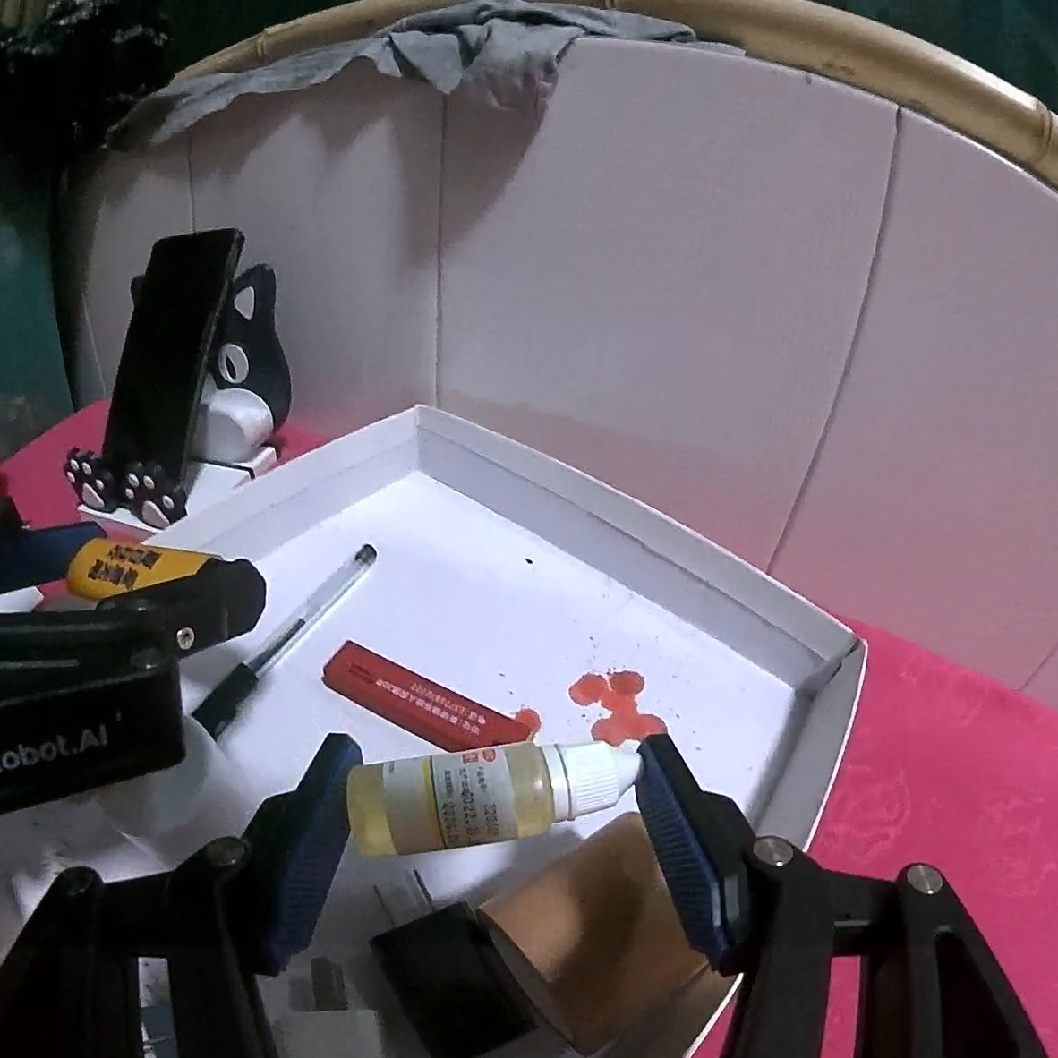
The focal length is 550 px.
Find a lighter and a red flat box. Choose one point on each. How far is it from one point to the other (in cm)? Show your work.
Lighter: at (132, 567), depth ≈ 14.2 cm
Red flat box: at (428, 697), depth ≈ 18.7 cm
Difference across the image ≈ 9.8 cm
Depth difference = 18.7 - 14.2 = 4.5 cm
Straight-line distance = √(difference across the image² + depth difference²) = √(9.8² + 4.5²) = 10.8 cm
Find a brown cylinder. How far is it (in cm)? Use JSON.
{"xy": [611, 925], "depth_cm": 10.6}
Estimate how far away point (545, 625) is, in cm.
23.2
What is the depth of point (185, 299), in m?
0.231
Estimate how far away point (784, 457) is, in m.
0.223
